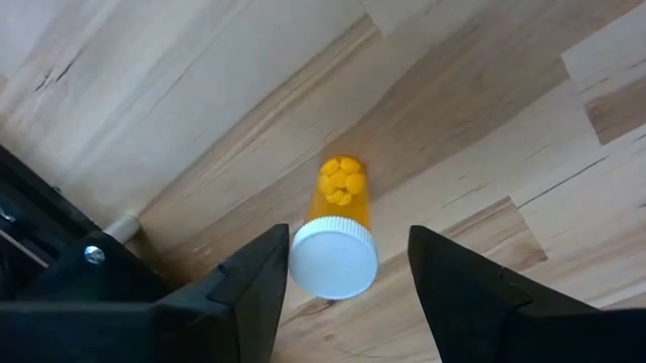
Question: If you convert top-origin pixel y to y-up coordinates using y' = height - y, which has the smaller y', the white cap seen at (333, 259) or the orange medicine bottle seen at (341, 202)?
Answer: the white cap

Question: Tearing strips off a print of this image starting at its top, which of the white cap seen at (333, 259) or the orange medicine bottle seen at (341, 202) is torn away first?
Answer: the orange medicine bottle

